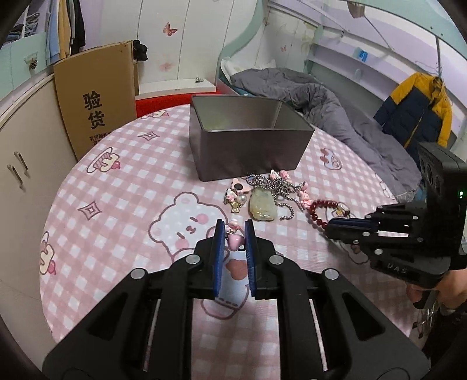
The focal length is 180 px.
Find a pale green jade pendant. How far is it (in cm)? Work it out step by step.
Location: (262, 207)
Endpoints: (248, 204), (275, 204)
Size in pixels = 275 - 248 = 27 px
Physical size ≈ 2.9 cm
Depth = focal length · physical size / size in pixels = 180 · 2.9 / 27 = 19.3 cm
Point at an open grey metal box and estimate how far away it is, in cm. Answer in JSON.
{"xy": [251, 146], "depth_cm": 19.0}
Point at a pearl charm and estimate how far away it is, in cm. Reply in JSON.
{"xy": [242, 198], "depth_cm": 19.3}
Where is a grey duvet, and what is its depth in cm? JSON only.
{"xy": [321, 99], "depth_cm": 97.8}
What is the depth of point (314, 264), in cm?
15.4
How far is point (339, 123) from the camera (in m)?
0.77
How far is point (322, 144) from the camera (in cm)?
32.5
